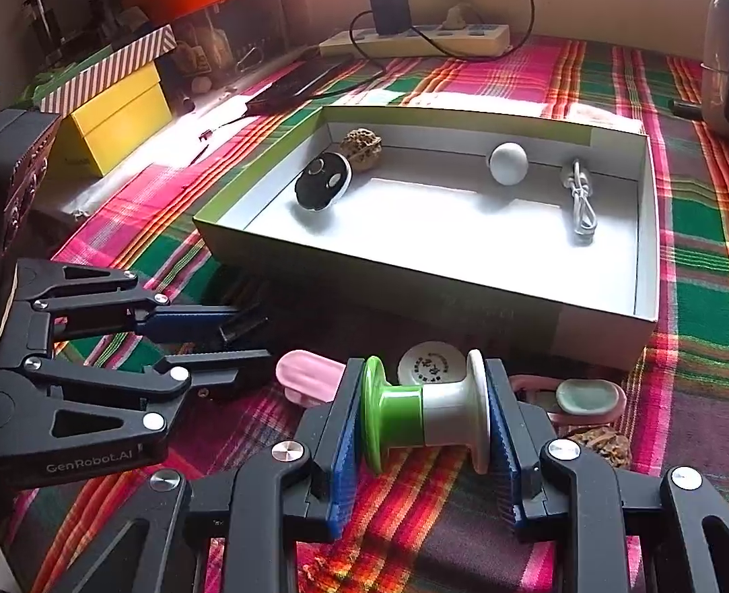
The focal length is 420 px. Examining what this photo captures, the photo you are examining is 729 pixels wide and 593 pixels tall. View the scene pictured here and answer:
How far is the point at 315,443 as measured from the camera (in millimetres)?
86

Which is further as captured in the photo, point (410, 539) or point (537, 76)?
point (537, 76)

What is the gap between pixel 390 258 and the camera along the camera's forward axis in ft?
0.733

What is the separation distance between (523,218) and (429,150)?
10.1cm

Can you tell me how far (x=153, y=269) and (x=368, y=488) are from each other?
222 millimetres

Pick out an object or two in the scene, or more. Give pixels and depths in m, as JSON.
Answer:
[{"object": "green-and-white plastic spool", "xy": [423, 413], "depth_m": 0.098}]

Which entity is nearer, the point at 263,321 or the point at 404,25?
the point at 263,321

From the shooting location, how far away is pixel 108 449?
11.2 centimetres

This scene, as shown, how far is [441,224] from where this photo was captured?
0.231 metres

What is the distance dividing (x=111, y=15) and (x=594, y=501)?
99.8 centimetres

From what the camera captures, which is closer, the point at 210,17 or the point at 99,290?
the point at 99,290

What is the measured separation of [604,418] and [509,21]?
1.851ft

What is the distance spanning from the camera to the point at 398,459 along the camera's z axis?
15.2 cm

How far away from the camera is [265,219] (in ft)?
0.897

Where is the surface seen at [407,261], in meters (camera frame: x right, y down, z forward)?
(0.023, -0.018, 0.219)

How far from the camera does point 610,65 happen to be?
36.0cm

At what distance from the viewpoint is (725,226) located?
179mm

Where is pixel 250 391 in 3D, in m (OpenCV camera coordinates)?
(-0.055, 0.045, 0.188)
